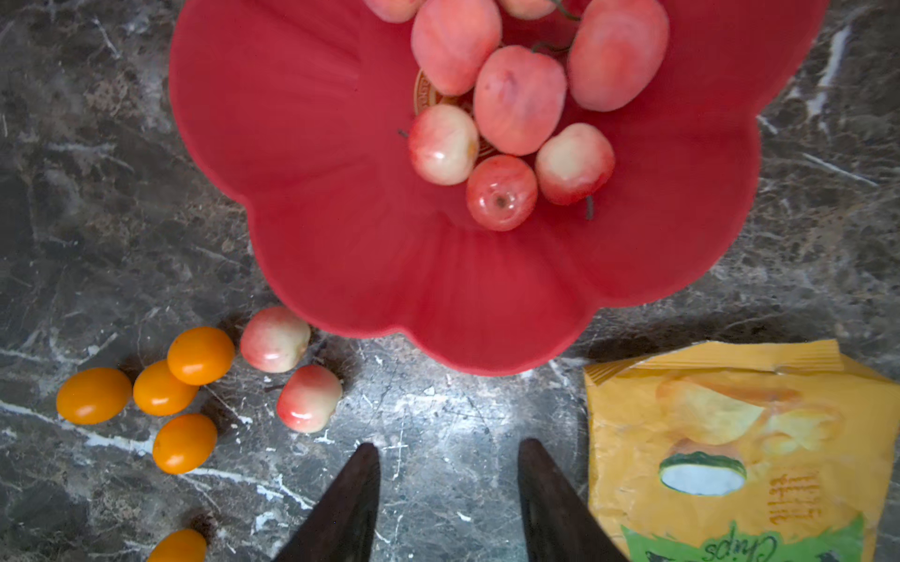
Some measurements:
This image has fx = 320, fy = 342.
Prompt: i need the depth for the red scalloped fruit bowl @ column 341, row 204
Response: 6.7 inches

Prompt: How far must the end effector move forward until its tips are level with the yellow-green snack bag @ column 730, row 438?
Response: 2.0 inches

Prompt: alignment move for the red scalloped fruit bowl @ column 341, row 204?
Response: left 2.3 inches; up 1.8 inches

Prompt: sideways offset the yellow-green snack bag @ column 730, row 438 vs gripper
Response: right 5.7 inches

